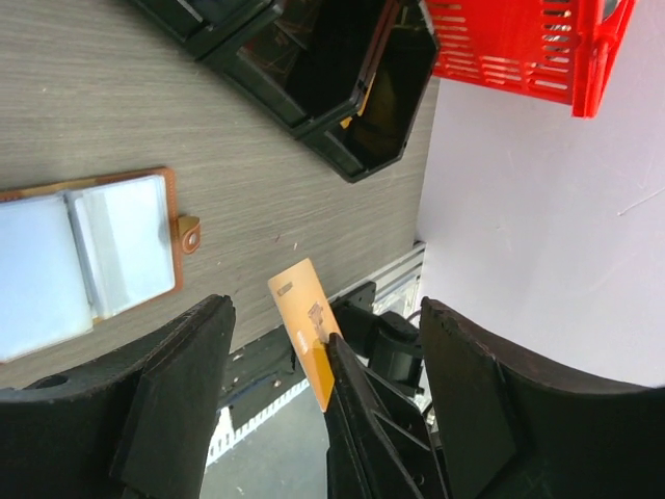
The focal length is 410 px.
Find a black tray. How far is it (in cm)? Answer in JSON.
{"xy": [358, 150], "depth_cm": 47.5}
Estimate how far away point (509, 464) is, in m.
0.071
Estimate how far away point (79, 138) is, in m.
0.252
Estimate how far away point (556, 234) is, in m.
0.662
